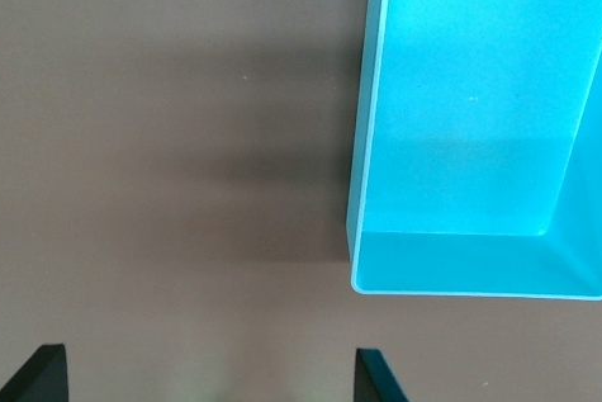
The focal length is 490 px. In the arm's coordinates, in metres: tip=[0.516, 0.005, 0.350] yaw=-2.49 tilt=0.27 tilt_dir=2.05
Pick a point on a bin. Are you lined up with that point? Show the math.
Bin: pixel (473, 264)
Going straight down, the gripper lands at: (249, 109)
Error right in the image ~ 0.223 m
Error up in the image ~ -0.145 m
Image right, in the arm's axes = (cos(yaw), sin(yaw)) = (cos(-2.49), sin(-2.49)) = (-0.795, -0.606)
Image up, in the arm's axes = (-sin(yaw), cos(yaw)) = (0.606, -0.795)
Move = error right * image right + error up * image up = 0.223 * (-0.795, -0.606) + (-0.145) * (0.606, -0.795) = (-0.265, -0.020) m
Goal = tip + move = (0.516, 0.005) + (-0.265, -0.020) = (0.251, -0.015) m
Length of the move = sqrt((-0.265)**2 + (-0.020)**2) = 0.266 m
Lined up (within 0.02 m)? 0.266 >= 0.02, so no
